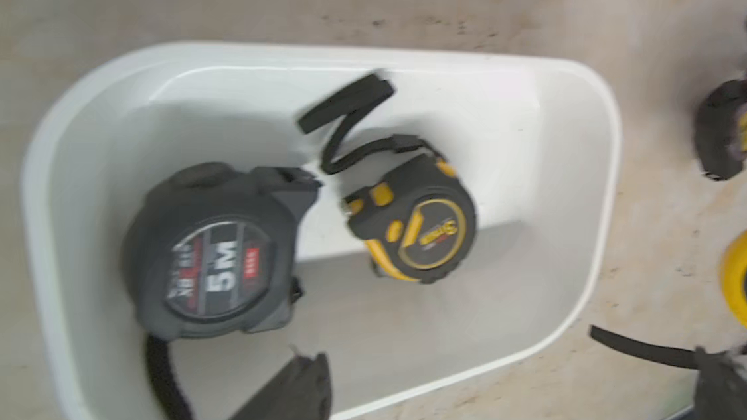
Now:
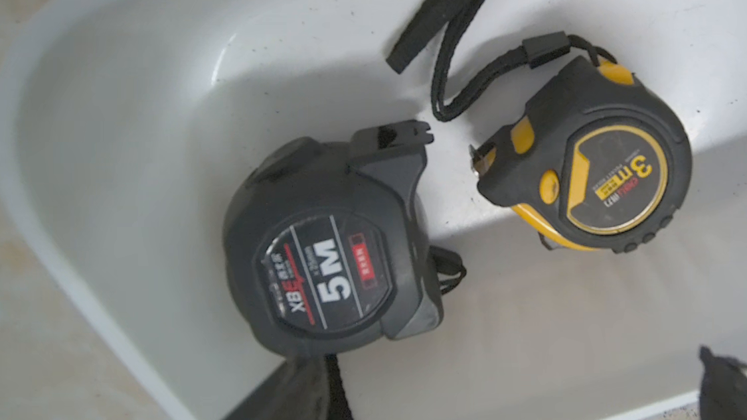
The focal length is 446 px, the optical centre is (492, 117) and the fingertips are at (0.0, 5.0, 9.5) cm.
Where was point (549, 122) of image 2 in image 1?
[404, 189]
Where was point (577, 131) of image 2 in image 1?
[420, 197]
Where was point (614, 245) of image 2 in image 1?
[422, 277]
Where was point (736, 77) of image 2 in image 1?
[505, 188]
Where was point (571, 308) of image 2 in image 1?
[378, 323]
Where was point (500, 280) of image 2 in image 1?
[328, 301]
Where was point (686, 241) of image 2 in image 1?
[459, 287]
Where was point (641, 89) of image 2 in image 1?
[457, 181]
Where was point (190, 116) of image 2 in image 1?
[119, 123]
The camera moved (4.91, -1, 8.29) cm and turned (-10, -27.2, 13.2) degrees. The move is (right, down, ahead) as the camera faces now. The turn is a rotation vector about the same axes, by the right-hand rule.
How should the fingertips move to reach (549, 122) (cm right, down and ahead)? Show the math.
In image 1: (404, 189)
Lens distortion: small
Without the rotation = (404, 189) rotated by (10, 27.2, -13.2) degrees = (629, 104)
Parallax in x = 629 - 549 = 80 px
Pixels from centre = 629 - 492 = 137 px
Depth = (focal length × move right - pixels from centre × move ahead) / parallax = (446 × 4.91 - 137 × 8.29) / 80 = (2189.86 - 1135.73) / 80 = 1054.13 / 80 = 13.2 cm
Right of the camera = (x - centre x) × depth / focal length = (549 - 492) × 13.2 / 446 = 1.7 cm
Down from the camera = (y - centre y) × depth / focal length = (122 - 117) × 13.2 / 446 = 0.1 cm
Offset = (right, down, depth) - fingertips = (1.7, 0.1, 13.2) - (0.0, 5.0, 9.5) = (1.7, -4.9, 3.7) cm
Is that point where the fingertips would close? no
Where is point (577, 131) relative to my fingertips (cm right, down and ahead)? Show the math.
In image 1: (420, 197)
Lens distortion: small
Without the rotation = (420, 197) rotated by (10, 27.2, -13.2) degrees = (647, 109)
Parallax in x = 647 - 577 = 70 px
Pixels from centre = 647 - 492 = 155 px
Depth = (focal length × move right - pixels from centre × move ahead) / parallax = (446 × 4.91 - 155 × 8.29) / 70 = (2189.86 - 1284.95) / 70 = 904.91 / 70 = 12.9 cm
Right of the camera = (x - centre x) × depth / focal length = (577 - 492) × 12.9 / 446 = 2.5 cm
Down from the camera = (y - centre y) × depth / focal length = (131 - 117) × 12.9 / 446 = 0.4 cm
Offset = (right, down, depth) - fingertips = (2.5, 0.4, 12.9) - (0.0, 5.0, 9.5) = (2.5, -4.6, 3.4) cm
Is that point where the fingertips would close? no
